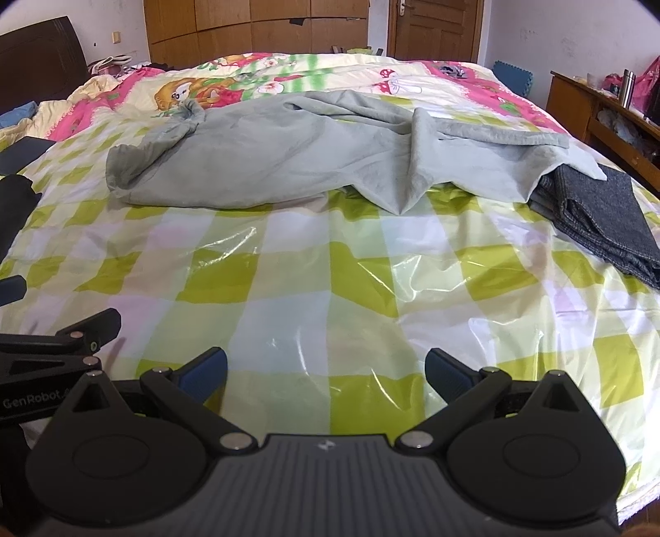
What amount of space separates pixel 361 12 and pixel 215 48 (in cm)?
109.4

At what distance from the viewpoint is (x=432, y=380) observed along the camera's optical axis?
118mm

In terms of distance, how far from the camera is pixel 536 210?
0.302m

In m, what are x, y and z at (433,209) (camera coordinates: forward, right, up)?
(0.285, 0.104, 0.065)

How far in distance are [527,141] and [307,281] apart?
36.1 centimetres

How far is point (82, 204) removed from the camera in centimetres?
29.9

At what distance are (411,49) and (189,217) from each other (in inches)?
114.90

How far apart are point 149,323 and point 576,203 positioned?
1.310 feet

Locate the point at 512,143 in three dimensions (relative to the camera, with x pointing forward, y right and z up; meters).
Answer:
(0.343, 0.258, 0.184)

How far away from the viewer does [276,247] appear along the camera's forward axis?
0.239 m

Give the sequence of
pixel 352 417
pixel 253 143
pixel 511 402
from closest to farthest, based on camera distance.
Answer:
pixel 511 402
pixel 352 417
pixel 253 143

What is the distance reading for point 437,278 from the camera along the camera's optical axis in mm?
218

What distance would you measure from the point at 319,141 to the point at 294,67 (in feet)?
2.326

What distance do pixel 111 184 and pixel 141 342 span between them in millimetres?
227

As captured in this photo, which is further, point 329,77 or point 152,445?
point 329,77

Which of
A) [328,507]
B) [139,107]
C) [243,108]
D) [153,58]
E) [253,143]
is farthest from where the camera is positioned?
[153,58]

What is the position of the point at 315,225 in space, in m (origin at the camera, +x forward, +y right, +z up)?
(0.264, -0.010, 0.043)

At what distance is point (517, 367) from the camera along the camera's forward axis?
0.152 meters

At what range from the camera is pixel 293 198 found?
0.958 feet

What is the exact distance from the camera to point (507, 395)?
0.245 ft

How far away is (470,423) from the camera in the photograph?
6.1 cm

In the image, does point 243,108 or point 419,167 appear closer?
point 419,167

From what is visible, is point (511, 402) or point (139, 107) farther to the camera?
point (139, 107)
